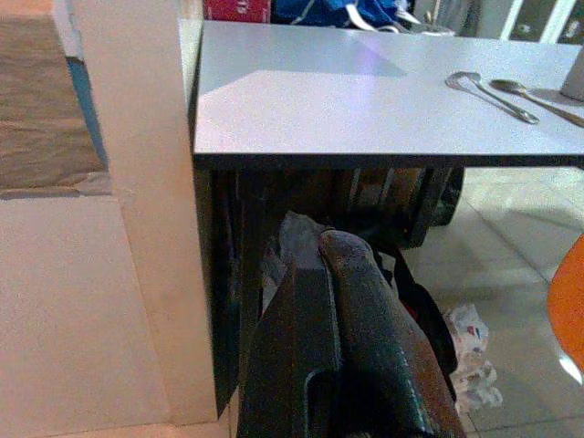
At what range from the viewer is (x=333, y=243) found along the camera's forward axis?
0.088 m

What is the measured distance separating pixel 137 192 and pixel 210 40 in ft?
1.206

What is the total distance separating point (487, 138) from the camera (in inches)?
15.48

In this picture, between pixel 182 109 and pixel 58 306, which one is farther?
pixel 58 306

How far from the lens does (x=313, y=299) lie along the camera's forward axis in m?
0.071

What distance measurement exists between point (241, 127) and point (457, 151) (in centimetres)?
20.8

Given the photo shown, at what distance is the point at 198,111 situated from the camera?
371mm

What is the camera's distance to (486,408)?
0.863 meters

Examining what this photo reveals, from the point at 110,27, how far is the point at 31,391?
0.661 meters

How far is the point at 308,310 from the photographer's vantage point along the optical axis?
68 millimetres

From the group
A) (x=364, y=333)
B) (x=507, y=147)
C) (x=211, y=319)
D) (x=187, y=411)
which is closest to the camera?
(x=364, y=333)

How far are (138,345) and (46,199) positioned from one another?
1.012 feet

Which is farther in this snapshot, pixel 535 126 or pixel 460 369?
pixel 460 369

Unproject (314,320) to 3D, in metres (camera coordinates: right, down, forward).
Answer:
(0.003, 0.019, 0.066)

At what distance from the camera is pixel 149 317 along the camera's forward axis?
57.7 centimetres

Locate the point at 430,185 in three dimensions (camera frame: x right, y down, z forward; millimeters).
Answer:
(429, -96, 1178)

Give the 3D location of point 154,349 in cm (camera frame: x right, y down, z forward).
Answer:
(-24.3, 23.1, 63.7)

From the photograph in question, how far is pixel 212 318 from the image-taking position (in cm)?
65.5

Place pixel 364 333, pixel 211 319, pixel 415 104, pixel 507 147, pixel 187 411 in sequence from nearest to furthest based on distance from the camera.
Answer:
1. pixel 364 333
2. pixel 507 147
3. pixel 415 104
4. pixel 211 319
5. pixel 187 411

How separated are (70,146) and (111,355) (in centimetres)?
40.4

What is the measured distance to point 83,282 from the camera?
0.521 m

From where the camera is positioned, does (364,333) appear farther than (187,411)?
No
